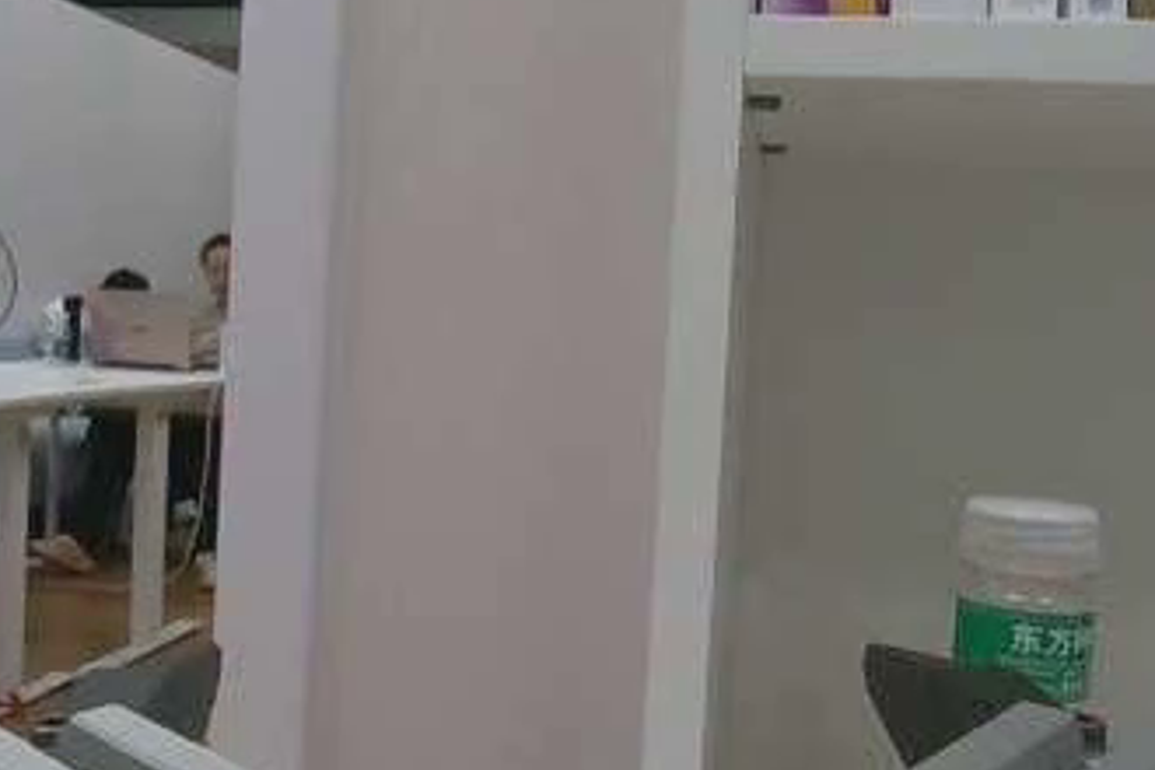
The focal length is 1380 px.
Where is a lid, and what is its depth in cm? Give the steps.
Position in the image: (1034, 537)
Edge pixels: (960, 537), (1100, 537)
Span in pixels = 1100 - 960 = 140 px
True span: about 4.1 cm
Distance from the camera = focal length * true span / span in pixels = 1380 * 4.1 / 140 = 40.4 cm
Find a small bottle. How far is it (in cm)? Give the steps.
Position in the image: (1023, 614)
Edge pixels: (955, 596), (1092, 604)
Span in pixels = sqrt((1092 - 955)^2 + (604 - 596)^2) = 137 px
True span: about 3.9 cm
Distance from the camera = focal length * true span / span in pixels = 1380 * 3.9 / 137 = 39.3 cm
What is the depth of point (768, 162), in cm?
62.5
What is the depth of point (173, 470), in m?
4.59
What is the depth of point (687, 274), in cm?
41.1
